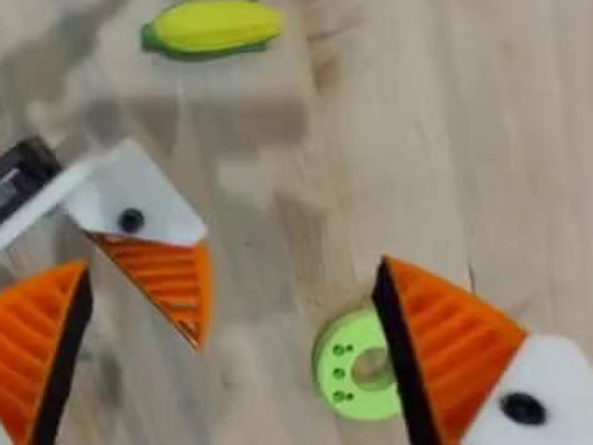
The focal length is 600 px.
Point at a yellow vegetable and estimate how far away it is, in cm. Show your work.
Pixel: (214, 27)
Edges: (140, 34), (282, 24)
Size in pixels = √((282 - 140)² + (34 - 24)²) = 142 px
True size ≈ 9.0 cm
Depth = focal length × true size / size in pixels = 600 × 9.0 / 142 = 38.0 cm
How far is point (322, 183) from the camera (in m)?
0.43
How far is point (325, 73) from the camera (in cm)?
41.5
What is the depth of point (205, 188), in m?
0.42
